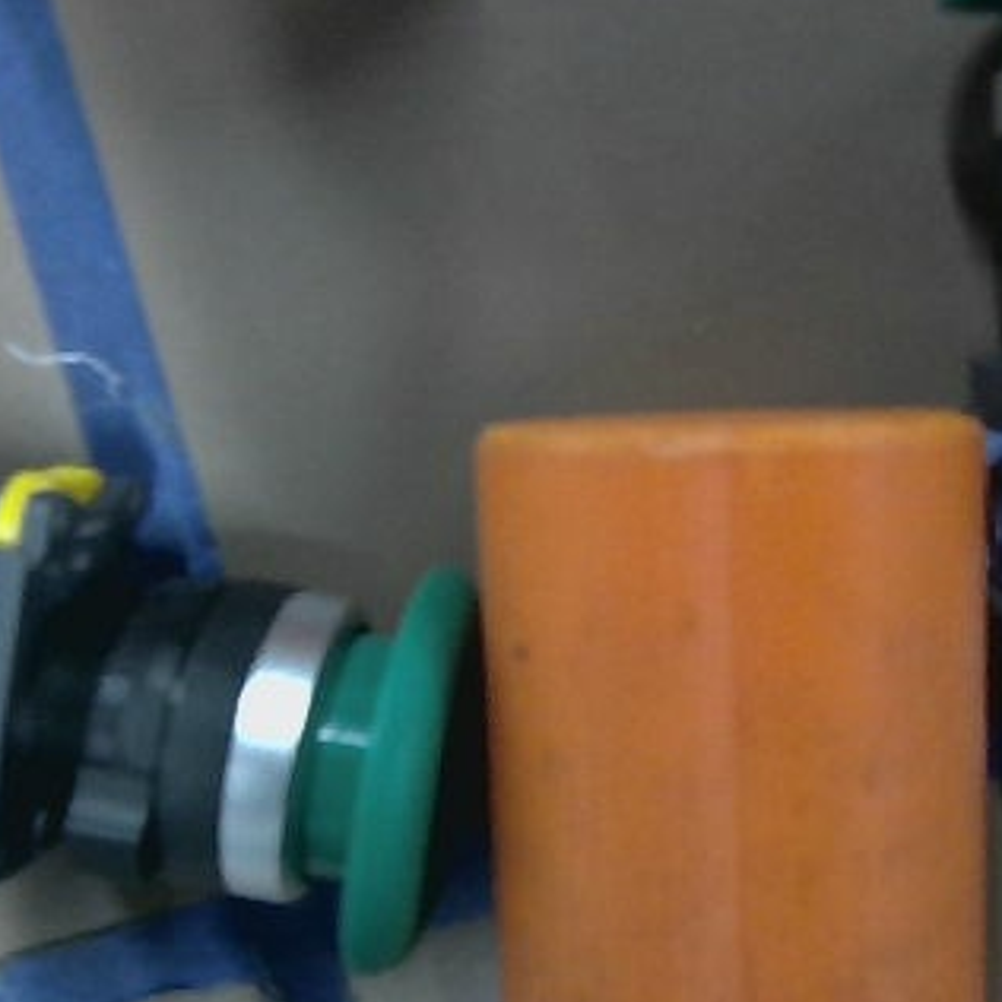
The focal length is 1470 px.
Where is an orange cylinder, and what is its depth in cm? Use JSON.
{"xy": [734, 604], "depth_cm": 11.6}
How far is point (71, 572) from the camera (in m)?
0.136
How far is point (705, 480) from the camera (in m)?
0.115
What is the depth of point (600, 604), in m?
0.119
